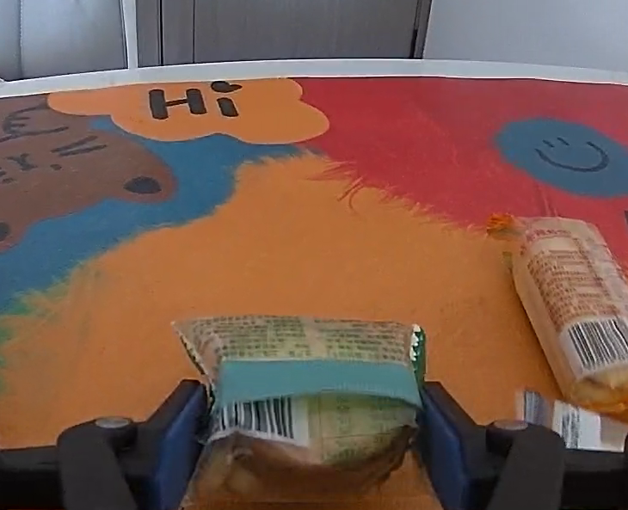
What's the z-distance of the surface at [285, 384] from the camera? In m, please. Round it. 0.13
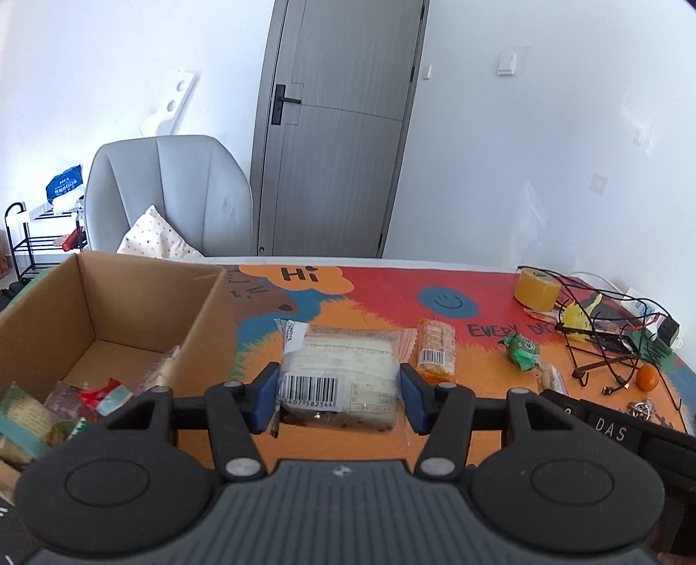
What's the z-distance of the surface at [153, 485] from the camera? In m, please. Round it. 0.05
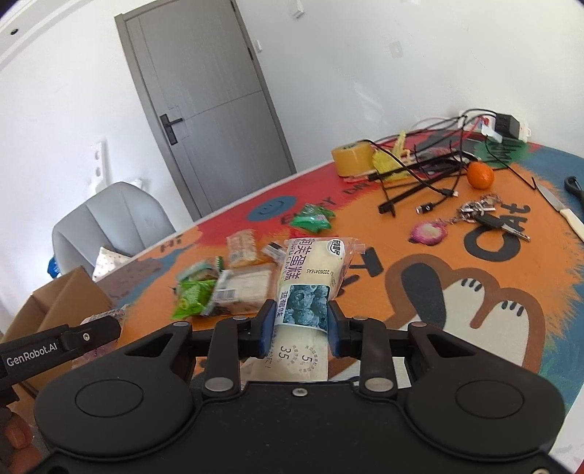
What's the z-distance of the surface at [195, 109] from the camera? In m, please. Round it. 1.59
